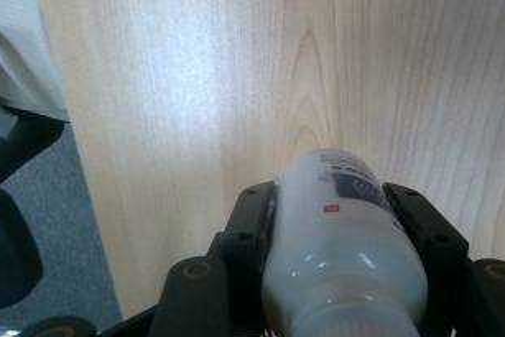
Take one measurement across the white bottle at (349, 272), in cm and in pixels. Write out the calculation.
Physical size ≈ 3.1 cm
Endpoints: (265, 272), (423, 272)
Size in pixels = 423 - 265 = 158 px
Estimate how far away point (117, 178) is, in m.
0.202
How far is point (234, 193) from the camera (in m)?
0.204
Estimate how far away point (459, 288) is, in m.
0.075
